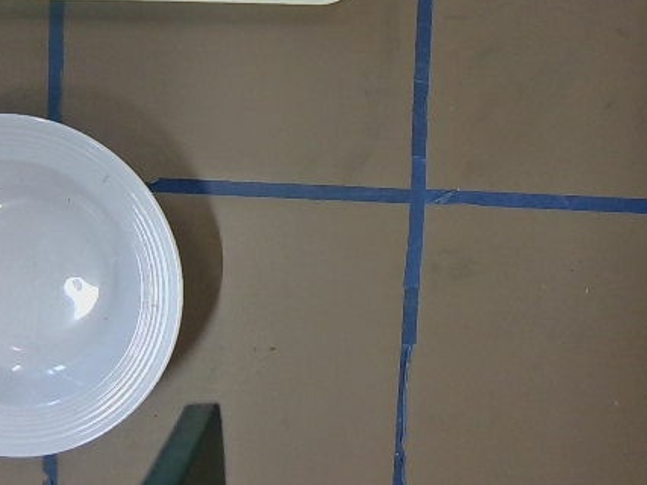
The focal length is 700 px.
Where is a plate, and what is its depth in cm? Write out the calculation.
Position in the image: (38, 272)
Edges: (37, 118), (37, 453)
Size in pixels = 453 - 118 = 335 px
Actual size ≈ 22.1 cm
Depth = focal length * actual size / size in pixels = 700 * 22.1 / 335 = 46.2 cm
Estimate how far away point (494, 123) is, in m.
0.47
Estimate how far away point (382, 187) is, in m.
0.47
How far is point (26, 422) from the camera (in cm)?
46.3
